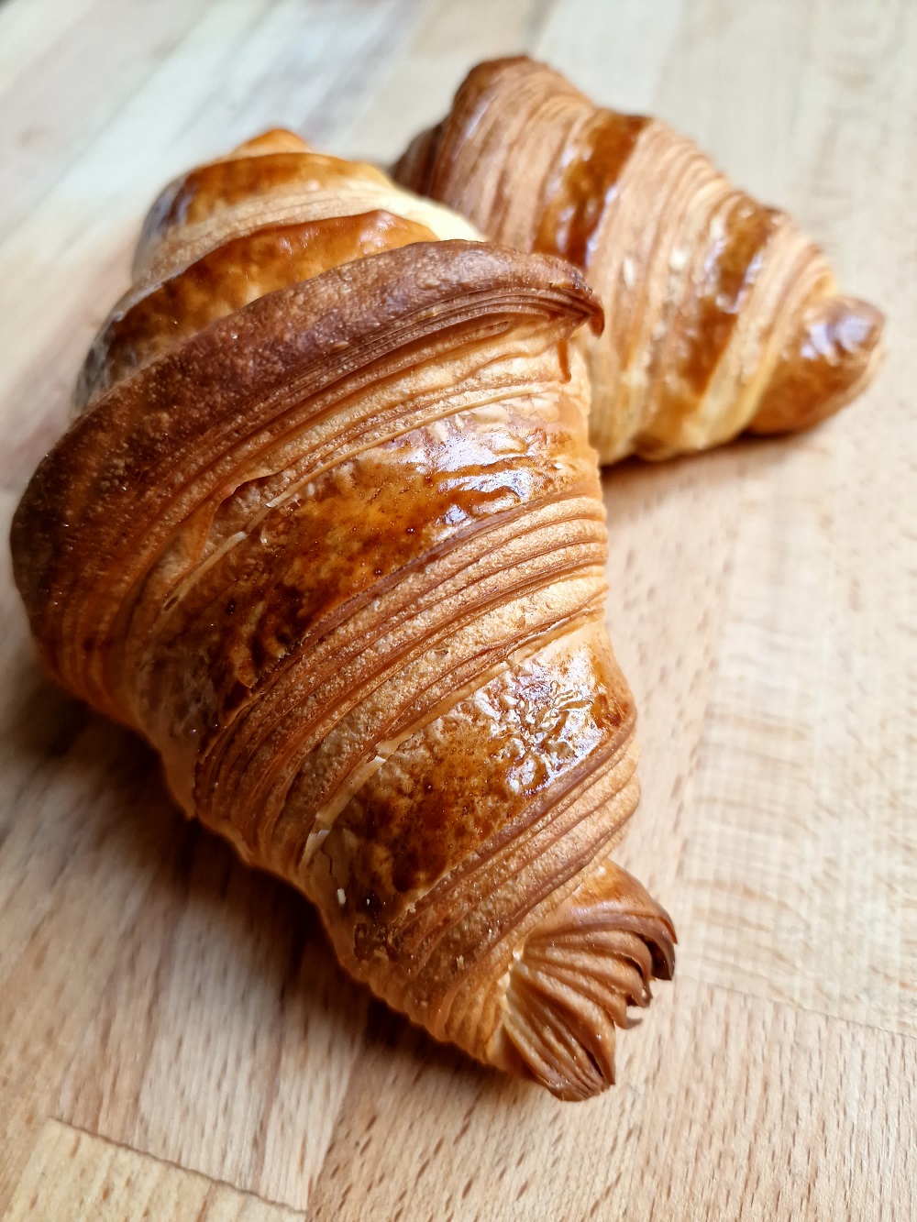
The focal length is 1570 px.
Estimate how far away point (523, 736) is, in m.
0.20
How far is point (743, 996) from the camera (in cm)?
22.9
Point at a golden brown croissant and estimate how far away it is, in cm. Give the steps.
Pixel: (365, 594)
Edges: (204, 169), (556, 1093)
Span in the image = √((556 - 204)² + (1093 - 169)²) = 989 px
True span ≈ 13.0 cm
Depth = focal length · true span / span in the image = 1570 · 13.0 / 989 = 20.6 cm
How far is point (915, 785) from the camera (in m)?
0.25
